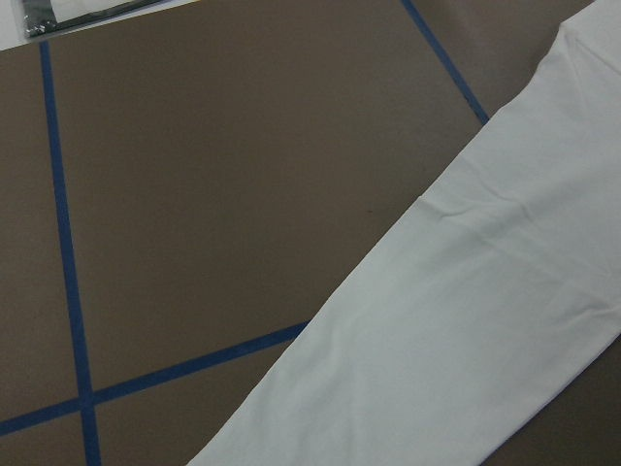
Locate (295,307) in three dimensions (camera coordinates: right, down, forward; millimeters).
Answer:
(-12, 57, 361)

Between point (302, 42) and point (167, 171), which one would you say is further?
point (302, 42)

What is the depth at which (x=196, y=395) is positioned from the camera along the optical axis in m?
0.333

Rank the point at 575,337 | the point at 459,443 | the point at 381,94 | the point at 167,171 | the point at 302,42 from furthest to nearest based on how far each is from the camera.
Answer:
the point at 302,42 > the point at 381,94 > the point at 167,171 > the point at 575,337 > the point at 459,443

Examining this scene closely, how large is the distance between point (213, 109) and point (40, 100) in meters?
0.181

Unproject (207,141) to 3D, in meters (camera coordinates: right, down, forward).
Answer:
(-0.099, -0.090, 0.432)

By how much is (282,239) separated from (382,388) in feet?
0.474

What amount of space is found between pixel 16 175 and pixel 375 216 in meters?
0.336

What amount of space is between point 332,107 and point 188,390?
0.290 meters

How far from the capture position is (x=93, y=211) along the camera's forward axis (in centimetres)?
40.3

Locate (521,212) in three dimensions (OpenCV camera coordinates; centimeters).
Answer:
(18.2, -2.0, 39.0)

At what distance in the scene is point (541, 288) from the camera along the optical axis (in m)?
0.361

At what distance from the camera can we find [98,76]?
47.2 cm

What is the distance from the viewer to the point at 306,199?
1.321 ft

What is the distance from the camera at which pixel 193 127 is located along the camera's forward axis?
1.442ft

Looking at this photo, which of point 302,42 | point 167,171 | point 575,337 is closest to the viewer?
point 575,337

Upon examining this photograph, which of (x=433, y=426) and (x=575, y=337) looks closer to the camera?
(x=433, y=426)

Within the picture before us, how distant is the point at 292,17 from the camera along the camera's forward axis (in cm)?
50.2

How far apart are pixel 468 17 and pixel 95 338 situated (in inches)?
19.24

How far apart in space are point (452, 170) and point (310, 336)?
0.197m

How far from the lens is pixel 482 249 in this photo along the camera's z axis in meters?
0.376

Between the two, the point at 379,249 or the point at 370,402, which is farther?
the point at 379,249

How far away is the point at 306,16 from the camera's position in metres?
0.503
